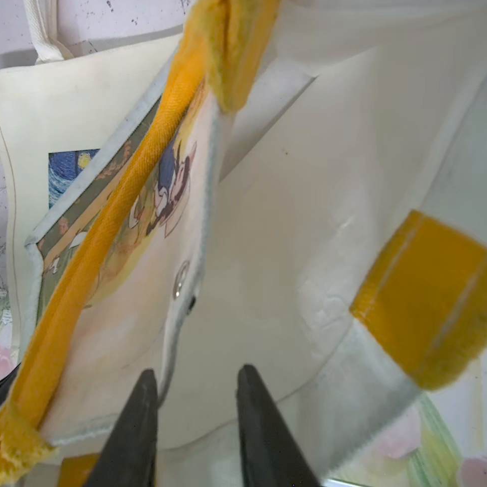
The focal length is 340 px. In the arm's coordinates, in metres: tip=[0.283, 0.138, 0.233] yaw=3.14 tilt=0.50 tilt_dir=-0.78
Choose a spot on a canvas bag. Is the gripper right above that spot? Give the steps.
Canvas bag: at (59, 104)
Where the gripper would land: (287, 228)
Gap right in the picture ~ -0.232 m
Gap up in the picture ~ 0.107 m
Picture right, in the arm's axes = (cos(yaw), sin(yaw)) = (cos(3.14), sin(3.14)) = (-1.000, 0.002)
Picture up, in the arm's axes = (-sin(yaw), cos(yaw)) = (-0.002, -1.000)
Move = gap right * picture right + gap up * picture up = -0.232 * (-1.000, 0.002) + 0.107 * (-0.002, -1.000) = (0.232, -0.107) m
New position = tip + move = (0.283, 0.138) + (0.232, -0.107) = (0.515, 0.031) m
Distance to move = sqrt(0.232**2 + (-0.107)**2) = 0.255 m
Lined up (within 0.02 m)? 0.255 >= 0.02, so no
